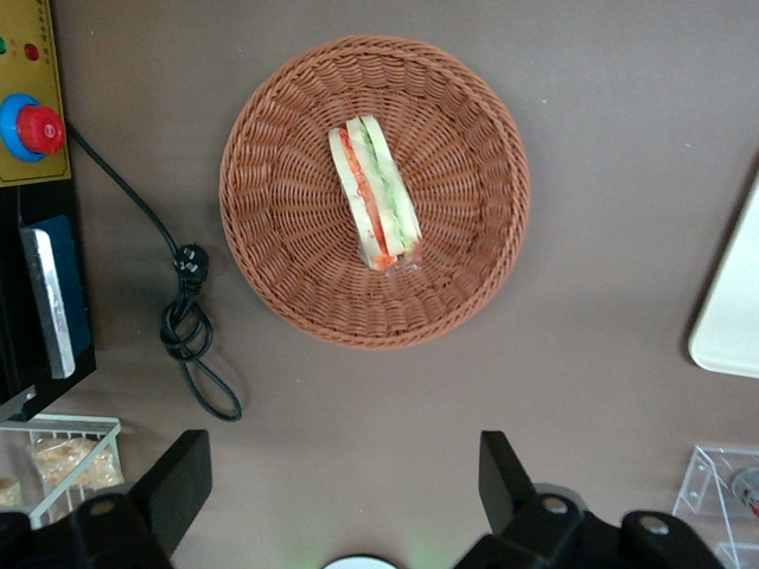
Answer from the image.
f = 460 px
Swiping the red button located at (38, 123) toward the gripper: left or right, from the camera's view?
right
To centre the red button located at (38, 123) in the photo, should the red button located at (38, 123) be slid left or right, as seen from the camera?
right
